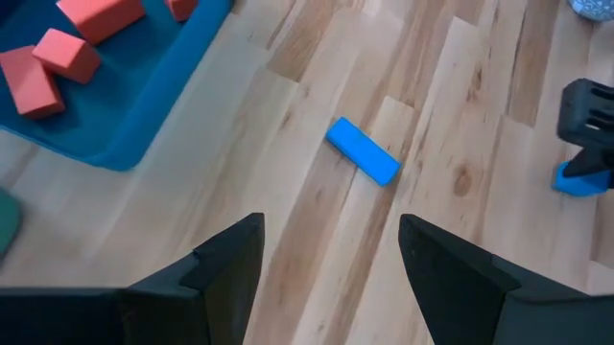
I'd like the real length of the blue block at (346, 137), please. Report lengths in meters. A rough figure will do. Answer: It's 0.08 meters long.
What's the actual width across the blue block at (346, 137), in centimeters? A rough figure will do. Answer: That'd be about 3 centimeters.
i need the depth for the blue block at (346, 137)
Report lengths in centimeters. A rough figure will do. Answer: That's 30 centimeters.
